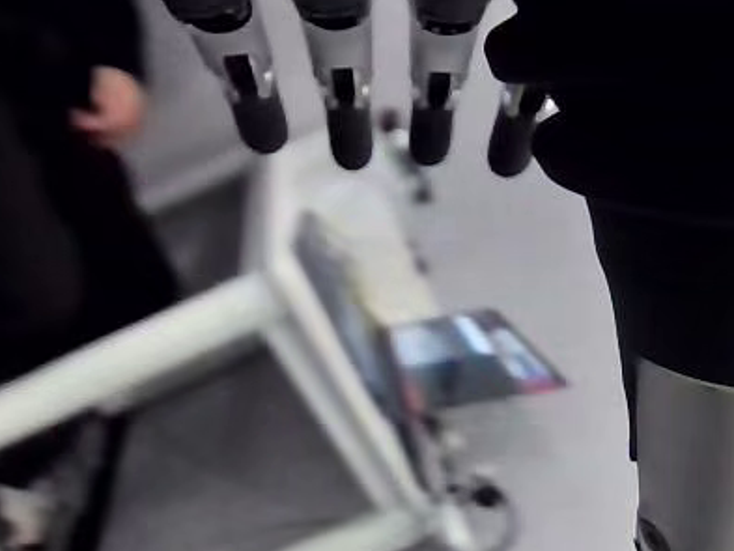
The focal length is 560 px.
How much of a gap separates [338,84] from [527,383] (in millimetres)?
630

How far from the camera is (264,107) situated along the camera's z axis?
184 mm

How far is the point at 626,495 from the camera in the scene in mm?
779

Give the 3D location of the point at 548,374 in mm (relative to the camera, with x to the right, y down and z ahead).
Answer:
(243, 132, 734)

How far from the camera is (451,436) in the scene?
0.985 meters

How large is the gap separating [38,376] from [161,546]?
595mm

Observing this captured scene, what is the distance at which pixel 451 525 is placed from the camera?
797 millimetres

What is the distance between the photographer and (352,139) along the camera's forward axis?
0.661ft

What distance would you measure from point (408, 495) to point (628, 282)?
726 mm

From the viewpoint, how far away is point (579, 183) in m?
0.065

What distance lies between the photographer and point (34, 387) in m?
0.637

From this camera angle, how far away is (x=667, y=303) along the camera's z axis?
0.071 m

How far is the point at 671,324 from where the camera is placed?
7.2 cm

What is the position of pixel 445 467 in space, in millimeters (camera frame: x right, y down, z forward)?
(132, 321, 923)

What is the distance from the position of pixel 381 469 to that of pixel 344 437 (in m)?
0.075

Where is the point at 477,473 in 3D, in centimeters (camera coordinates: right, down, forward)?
(18.3, 32.6, 90.7)
